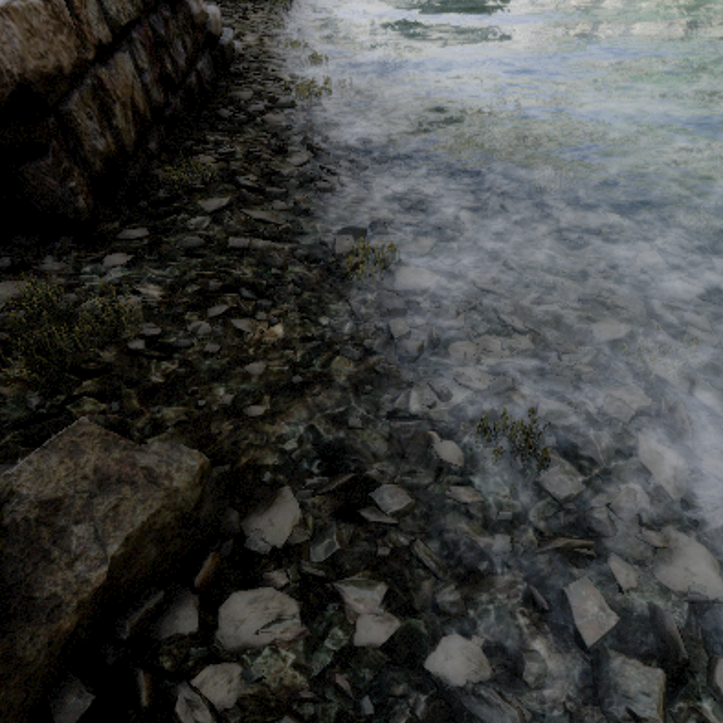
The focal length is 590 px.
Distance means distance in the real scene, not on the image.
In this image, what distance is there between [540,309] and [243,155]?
9.68 ft

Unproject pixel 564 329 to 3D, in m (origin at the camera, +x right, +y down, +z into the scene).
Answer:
(1.11, -0.18, 3.12)

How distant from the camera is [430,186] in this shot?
15.3 ft

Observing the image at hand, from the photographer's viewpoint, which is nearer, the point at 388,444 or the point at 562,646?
the point at 562,646

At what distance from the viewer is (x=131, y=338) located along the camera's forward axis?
277 cm

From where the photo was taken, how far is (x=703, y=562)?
1.96 metres

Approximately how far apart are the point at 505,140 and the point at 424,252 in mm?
2856

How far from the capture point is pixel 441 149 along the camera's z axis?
215 inches

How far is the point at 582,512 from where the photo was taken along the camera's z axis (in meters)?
2.15

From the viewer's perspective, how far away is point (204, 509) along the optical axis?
1944mm

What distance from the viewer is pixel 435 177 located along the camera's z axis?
481cm

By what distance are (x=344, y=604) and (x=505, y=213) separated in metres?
3.28

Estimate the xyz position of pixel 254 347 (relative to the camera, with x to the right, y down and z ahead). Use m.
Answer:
(-0.50, -0.07, 2.82)

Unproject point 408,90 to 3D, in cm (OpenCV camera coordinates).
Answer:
(61, -347, 727)

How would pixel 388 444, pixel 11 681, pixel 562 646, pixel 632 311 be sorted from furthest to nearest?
pixel 632 311 → pixel 388 444 → pixel 562 646 → pixel 11 681

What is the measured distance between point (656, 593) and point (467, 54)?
10.2m

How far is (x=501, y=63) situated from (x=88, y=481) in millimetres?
9781

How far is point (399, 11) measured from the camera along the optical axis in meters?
13.1

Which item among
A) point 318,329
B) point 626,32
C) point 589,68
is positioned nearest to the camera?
point 318,329

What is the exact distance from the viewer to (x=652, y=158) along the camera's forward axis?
5.67m

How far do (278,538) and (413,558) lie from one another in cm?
45

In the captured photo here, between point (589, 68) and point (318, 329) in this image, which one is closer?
point (318, 329)

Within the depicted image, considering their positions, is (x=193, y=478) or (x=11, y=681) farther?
(x=193, y=478)
